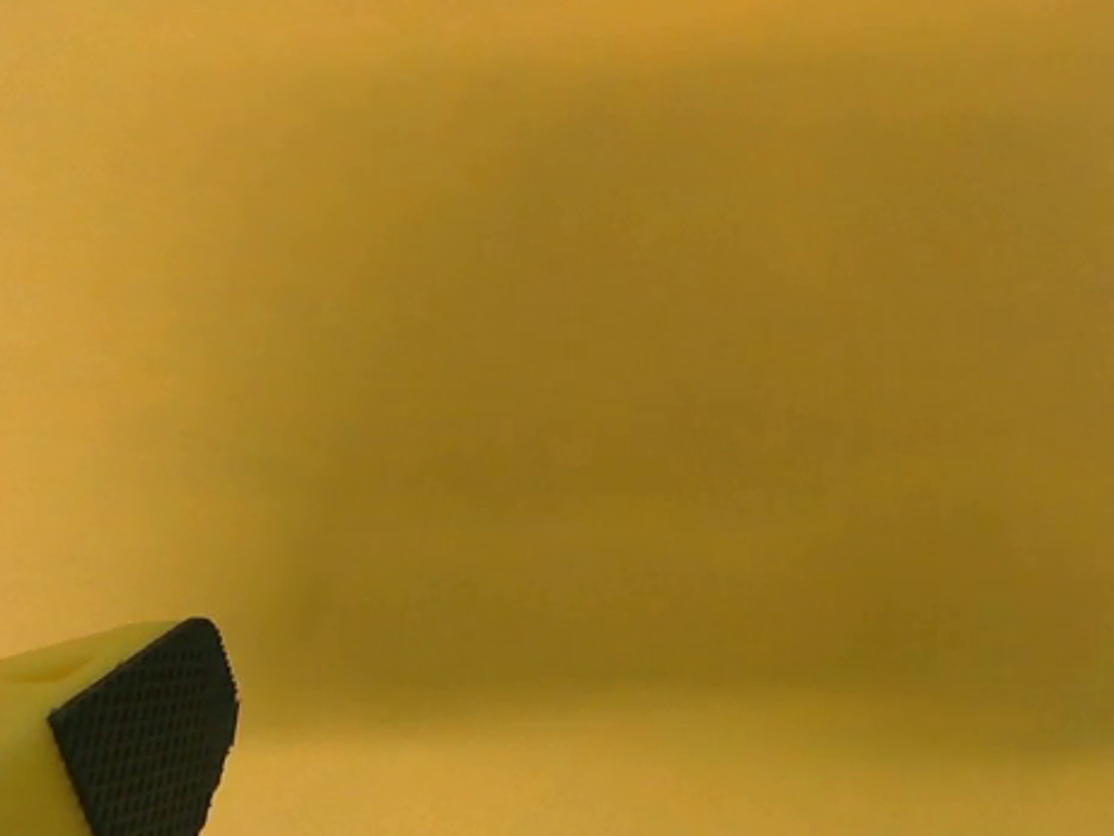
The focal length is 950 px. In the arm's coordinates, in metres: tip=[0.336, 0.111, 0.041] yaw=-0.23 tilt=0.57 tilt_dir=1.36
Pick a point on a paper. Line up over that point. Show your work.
Paper: pixel (672, 320)
Going straight down, the gripper lands at: (685, 611)
Offset right in the picture: about 0.000 m
Offset up in the picture: about 0.037 m
Picture right, in the arm's axes = (cos(yaw), sin(yaw)) = (cos(-0.23), sin(-0.23)) = (0.974, -0.228)
Picture up, in the arm's axes = (-sin(yaw), cos(yaw)) = (0.228, 0.974)
Move = offset right * picture right + offset up * picture up = 0.000 * (0.974, -0.228) + 0.037 * (0.228, 0.974) = (0.008, 0.036) m
New position = tip + move = (0.336, 0.111) + (0.008, 0.036) = (0.344, 0.147) m
Length of the move = sqrt(0.008^2 + 0.036^2) = 0.037 m
Already lined up (within 0.02 m)? 0.037 >= 0.02, so no
